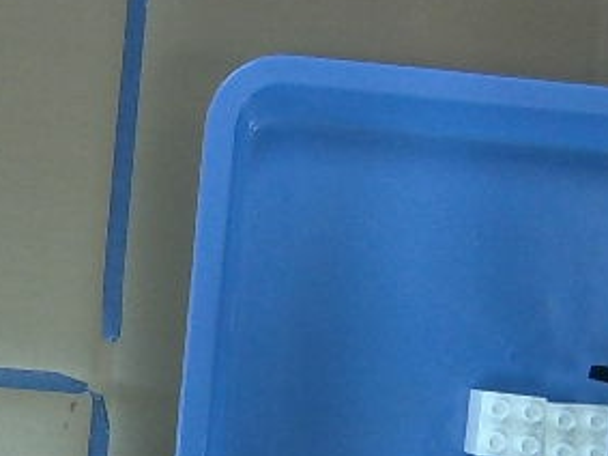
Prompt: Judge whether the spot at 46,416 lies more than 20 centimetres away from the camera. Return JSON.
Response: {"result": true}

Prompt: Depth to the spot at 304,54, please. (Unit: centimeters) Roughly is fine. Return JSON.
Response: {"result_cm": 53}

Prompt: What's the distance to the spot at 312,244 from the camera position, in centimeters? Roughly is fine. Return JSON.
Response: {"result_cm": 51}

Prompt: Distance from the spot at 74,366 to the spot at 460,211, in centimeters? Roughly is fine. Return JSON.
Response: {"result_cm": 21}

